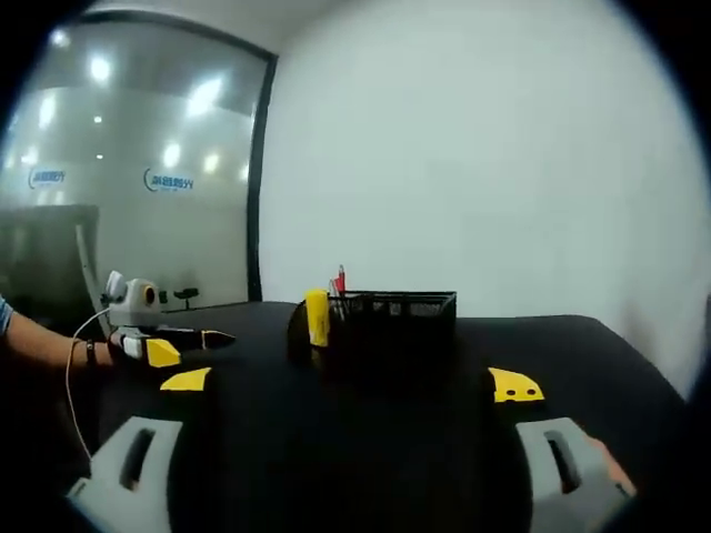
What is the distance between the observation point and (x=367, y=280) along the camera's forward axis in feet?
2.38

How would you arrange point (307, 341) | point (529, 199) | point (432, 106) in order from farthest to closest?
point (432, 106) > point (529, 199) > point (307, 341)

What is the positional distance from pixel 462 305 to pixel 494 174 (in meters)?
0.35

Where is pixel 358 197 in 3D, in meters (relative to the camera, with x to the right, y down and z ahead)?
(0.019, -0.219, 0.734)

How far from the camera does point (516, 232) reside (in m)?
0.47

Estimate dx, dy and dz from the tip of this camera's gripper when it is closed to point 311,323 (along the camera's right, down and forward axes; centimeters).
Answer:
(-7.2, 3.2, 21.4)

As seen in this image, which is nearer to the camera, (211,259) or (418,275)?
(418,275)

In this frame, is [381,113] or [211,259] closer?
[381,113]

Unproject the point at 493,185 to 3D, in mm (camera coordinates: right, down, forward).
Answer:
(360, -202, 497)

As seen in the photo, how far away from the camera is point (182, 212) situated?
2.581 feet

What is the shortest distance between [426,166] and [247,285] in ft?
3.02

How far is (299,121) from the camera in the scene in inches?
35.30

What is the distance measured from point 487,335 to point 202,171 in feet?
3.87

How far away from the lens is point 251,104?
100.9cm

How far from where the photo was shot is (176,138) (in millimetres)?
710

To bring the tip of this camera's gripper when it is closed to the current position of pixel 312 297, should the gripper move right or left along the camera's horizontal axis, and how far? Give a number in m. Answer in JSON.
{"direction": "left", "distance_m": 0.070}

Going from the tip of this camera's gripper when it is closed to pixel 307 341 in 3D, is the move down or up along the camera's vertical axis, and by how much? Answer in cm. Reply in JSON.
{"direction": "down", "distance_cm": 7.2}

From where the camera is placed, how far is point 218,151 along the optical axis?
2.948ft

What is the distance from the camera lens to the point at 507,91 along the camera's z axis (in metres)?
0.42

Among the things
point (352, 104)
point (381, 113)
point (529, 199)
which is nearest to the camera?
point (529, 199)

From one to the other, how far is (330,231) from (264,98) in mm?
997

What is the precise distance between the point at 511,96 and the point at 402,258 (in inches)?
23.85

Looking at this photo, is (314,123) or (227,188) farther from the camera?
(227,188)

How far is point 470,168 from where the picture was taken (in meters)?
0.53

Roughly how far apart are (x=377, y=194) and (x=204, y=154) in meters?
0.83

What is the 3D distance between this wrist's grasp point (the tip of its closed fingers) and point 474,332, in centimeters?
36.9

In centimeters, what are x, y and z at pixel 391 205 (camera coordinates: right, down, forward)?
(11.4, -17.4, 66.7)
